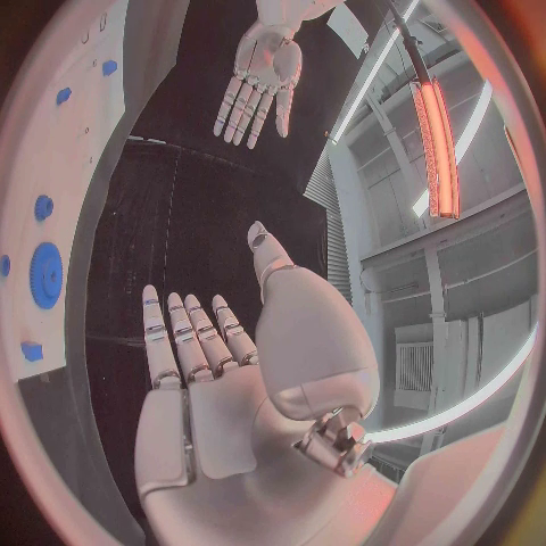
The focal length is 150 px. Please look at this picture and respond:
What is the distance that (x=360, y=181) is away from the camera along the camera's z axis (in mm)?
2240

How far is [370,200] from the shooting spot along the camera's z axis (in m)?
2.315

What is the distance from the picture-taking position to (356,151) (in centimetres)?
219.3

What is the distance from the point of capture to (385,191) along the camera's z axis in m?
2.062

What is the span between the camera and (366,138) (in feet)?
6.440

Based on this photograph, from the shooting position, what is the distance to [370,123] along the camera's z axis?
179.6cm
